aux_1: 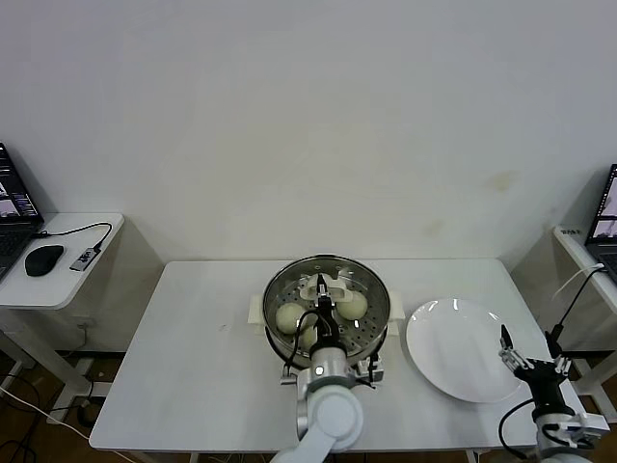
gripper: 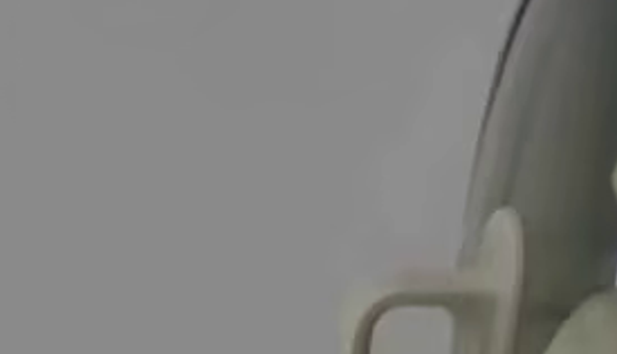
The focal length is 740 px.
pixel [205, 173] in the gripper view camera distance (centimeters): 51.0
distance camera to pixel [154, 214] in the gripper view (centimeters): 50.9
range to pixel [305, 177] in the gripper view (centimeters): 51.3
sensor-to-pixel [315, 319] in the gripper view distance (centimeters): 51.6
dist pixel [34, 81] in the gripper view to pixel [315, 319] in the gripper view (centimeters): 24.8
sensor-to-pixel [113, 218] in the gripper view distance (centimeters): 50.8
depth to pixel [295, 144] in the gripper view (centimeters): 51.2
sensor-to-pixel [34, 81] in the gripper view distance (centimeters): 50.3
